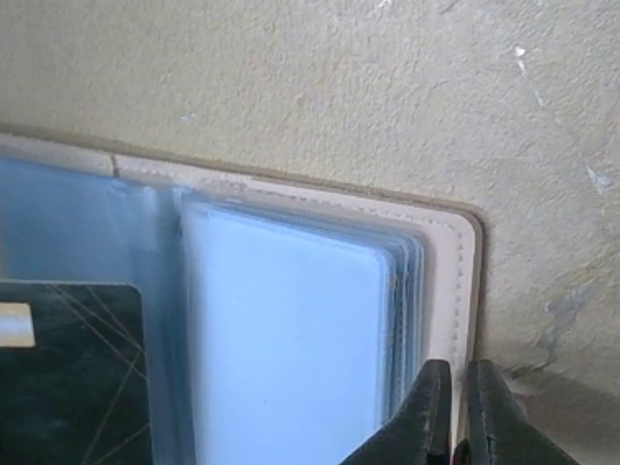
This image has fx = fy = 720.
From the camera, how far is the point at [490, 18]? Give it in m. Just the number. -> 0.134
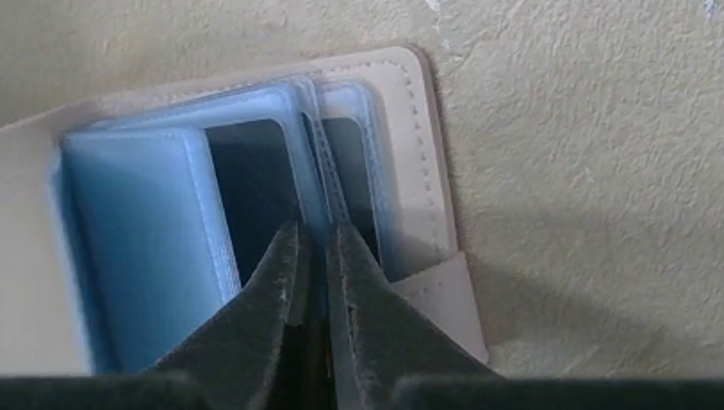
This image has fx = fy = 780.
From the camera, how far is the point at [612, 209]? Give it in m. Just the number. -> 0.136
